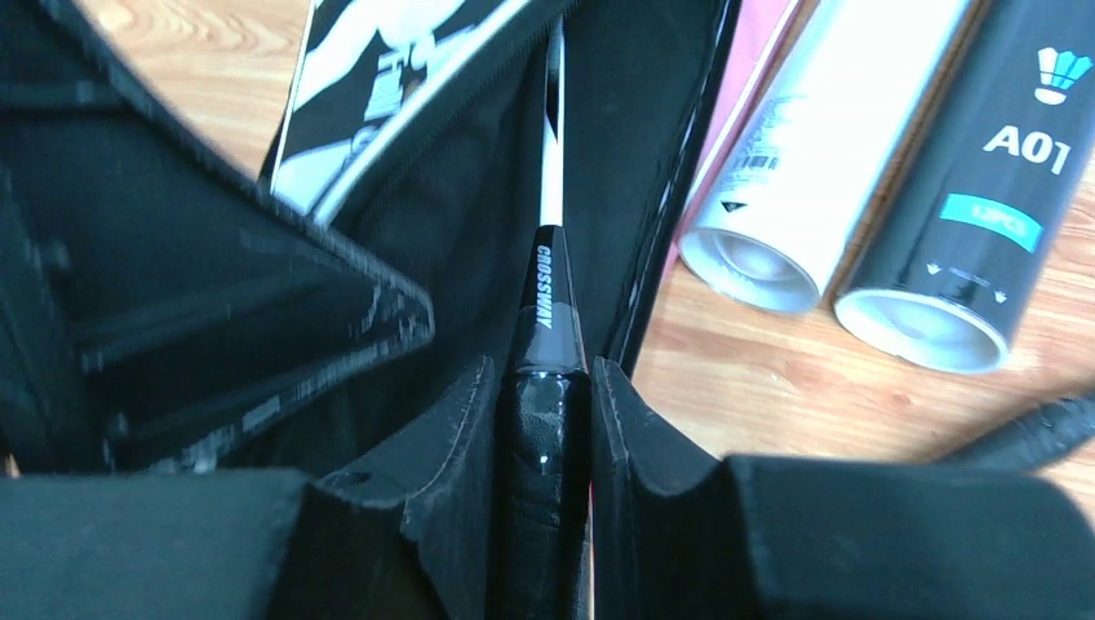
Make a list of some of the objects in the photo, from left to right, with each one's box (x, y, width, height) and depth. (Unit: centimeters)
1. pink box: [664, 0, 139, 276], 29.5 cm
2. white shuttlecock tube: [679, 0, 291, 314], 22.3 cm
3. dark blue shuttlecock tube: [835, 0, 260, 373], 22.1 cm
4. black cylindrical handle: [936, 393, 159, 80], 24.8 cm

